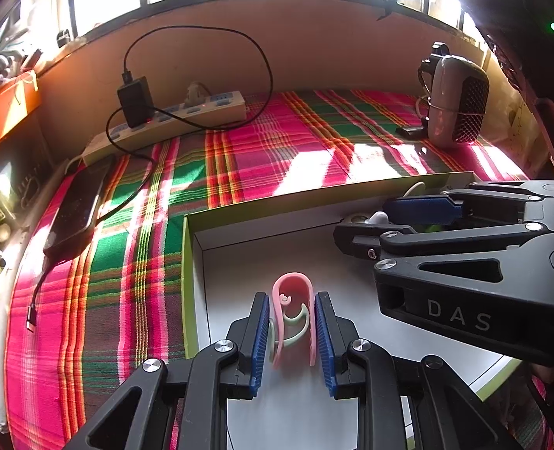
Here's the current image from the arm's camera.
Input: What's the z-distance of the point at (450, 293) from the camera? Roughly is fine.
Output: About 5 centimetres.
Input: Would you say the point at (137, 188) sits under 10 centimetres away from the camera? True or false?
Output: False.
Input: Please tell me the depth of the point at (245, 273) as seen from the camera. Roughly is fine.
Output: About 15 centimetres.
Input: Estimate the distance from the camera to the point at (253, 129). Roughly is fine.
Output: About 28 centimetres.
